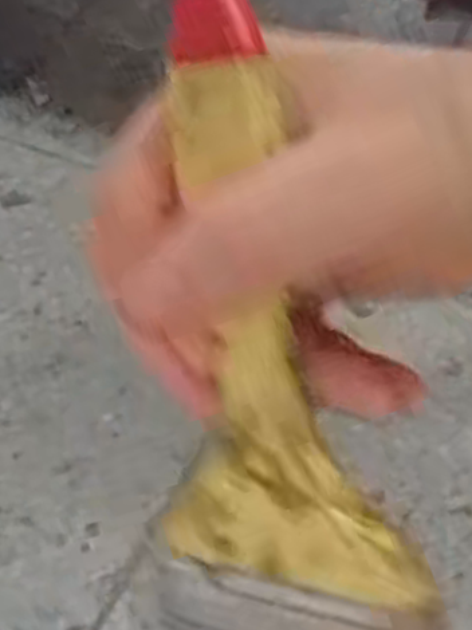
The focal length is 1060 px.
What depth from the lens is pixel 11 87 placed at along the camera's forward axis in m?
1.75

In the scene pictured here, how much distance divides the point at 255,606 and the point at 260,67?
12.1cm

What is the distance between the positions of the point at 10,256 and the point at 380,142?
4.362ft

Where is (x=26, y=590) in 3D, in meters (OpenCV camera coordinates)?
(-0.219, 0.288, 1.130)

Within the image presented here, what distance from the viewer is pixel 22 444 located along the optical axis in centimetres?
128.2

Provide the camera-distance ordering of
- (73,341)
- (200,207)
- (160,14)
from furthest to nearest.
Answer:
1. (160,14)
2. (73,341)
3. (200,207)

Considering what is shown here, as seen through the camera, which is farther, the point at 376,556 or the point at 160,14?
the point at 160,14

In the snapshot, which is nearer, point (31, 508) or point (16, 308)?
point (31, 508)

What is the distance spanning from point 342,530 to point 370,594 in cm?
1.5

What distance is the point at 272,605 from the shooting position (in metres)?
0.24

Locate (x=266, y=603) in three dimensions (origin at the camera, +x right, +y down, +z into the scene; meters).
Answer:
(0.007, 0.065, 0.241)

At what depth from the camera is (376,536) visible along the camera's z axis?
0.733 feet

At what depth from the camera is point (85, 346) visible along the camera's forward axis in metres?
1.38

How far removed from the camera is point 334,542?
0.23 m

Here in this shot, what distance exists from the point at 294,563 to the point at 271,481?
1.9cm

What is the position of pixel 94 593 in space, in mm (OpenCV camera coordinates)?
(-147, 290, 1124)

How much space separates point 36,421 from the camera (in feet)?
4.29

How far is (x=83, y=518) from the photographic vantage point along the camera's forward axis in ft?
3.92

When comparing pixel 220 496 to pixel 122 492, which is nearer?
pixel 220 496

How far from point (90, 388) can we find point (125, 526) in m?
0.22

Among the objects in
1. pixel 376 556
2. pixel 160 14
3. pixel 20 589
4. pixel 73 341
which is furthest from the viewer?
pixel 160 14

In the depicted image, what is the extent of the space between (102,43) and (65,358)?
0.64 meters

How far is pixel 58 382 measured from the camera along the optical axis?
4.422 feet
